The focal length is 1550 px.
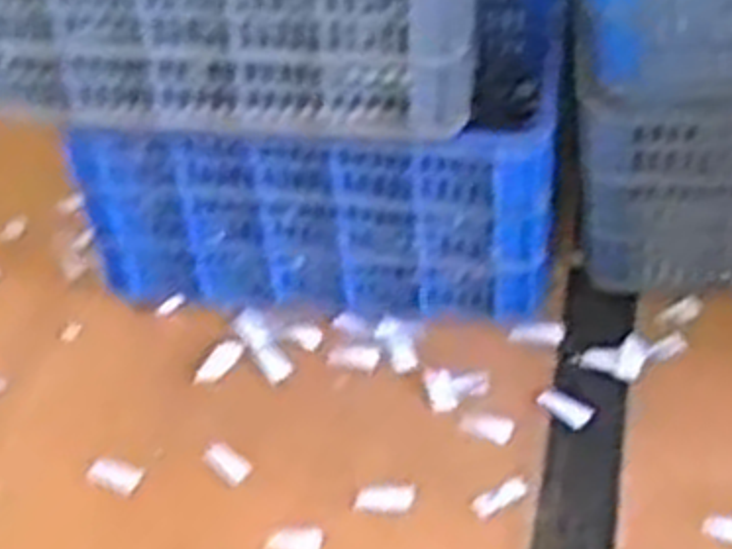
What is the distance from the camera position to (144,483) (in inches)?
55.64

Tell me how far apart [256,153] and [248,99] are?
84 millimetres

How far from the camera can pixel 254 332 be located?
1500 millimetres

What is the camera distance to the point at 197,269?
1.49 metres

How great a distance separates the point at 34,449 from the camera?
56.43 inches

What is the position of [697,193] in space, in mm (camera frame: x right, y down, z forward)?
(304, -75, 1412)

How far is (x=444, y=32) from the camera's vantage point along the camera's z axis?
125.7cm

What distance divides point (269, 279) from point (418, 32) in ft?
1.11

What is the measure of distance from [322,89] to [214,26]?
0.343ft

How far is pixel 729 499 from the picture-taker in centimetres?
135.3

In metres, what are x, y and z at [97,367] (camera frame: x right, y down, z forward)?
(-0.257, 0.089, 1.493)

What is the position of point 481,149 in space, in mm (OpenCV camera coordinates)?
(100, -108, 1332)

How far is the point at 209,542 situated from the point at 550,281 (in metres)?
0.39

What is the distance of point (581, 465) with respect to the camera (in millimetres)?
1387

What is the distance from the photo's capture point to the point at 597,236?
145.8cm

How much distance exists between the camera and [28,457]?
4.694 ft

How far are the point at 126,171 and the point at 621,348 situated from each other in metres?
0.49

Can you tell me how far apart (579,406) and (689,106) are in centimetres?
29.2

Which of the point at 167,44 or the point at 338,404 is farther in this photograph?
the point at 338,404
